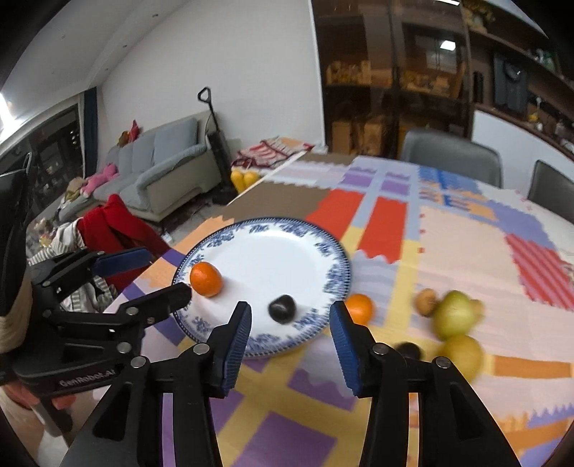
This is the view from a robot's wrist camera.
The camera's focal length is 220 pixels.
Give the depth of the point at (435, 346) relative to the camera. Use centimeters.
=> 16.5
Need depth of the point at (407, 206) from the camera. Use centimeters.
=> 36.0
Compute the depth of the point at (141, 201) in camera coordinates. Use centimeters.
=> 149.9
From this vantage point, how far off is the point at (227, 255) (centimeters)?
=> 29.5
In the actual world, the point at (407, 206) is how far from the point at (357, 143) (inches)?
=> 41.1
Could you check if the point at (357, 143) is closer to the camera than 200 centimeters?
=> Yes
